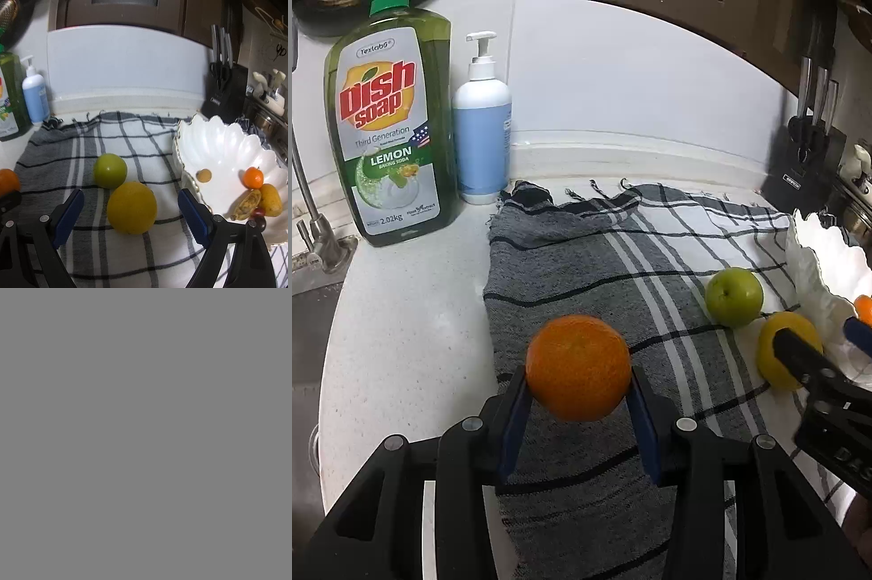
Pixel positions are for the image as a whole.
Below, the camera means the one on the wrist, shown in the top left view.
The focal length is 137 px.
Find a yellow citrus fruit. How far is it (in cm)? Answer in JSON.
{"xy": [132, 212], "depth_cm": 12.2}
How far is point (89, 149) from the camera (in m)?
0.248
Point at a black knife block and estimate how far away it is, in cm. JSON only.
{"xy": [226, 93], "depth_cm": 32.2}
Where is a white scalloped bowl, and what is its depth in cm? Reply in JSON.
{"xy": [223, 142], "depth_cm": 25.4}
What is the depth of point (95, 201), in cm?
17.2
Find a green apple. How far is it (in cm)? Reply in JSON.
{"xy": [110, 171], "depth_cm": 16.7}
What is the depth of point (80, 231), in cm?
13.8
